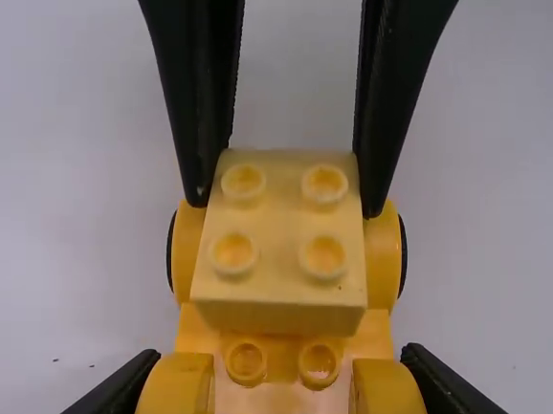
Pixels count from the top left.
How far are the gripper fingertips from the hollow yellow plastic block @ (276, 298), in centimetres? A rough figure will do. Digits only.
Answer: 3
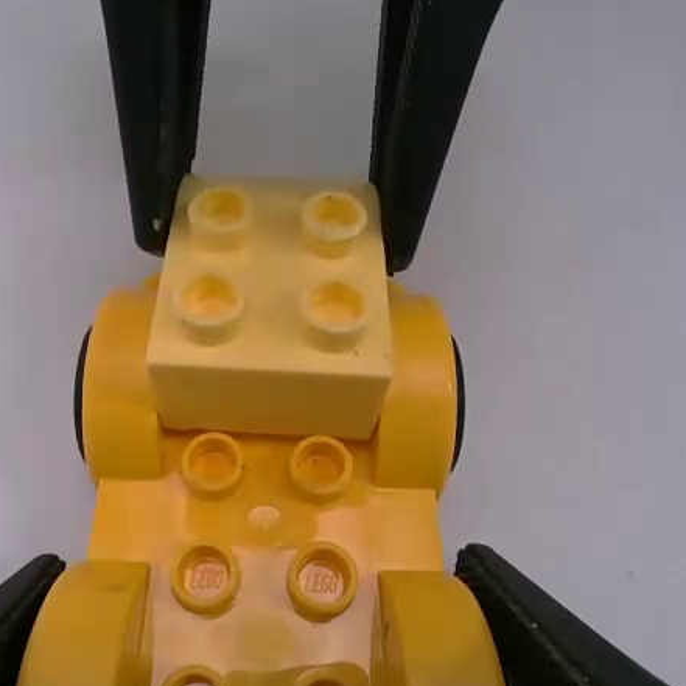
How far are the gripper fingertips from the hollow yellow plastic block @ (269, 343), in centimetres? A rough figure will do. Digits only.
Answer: 4
